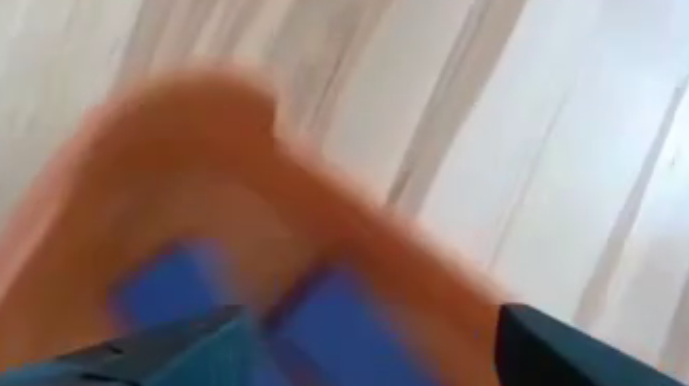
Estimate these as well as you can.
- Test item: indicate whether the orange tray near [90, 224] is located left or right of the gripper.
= left
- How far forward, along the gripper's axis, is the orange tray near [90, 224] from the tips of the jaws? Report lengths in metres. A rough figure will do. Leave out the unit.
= 0.05
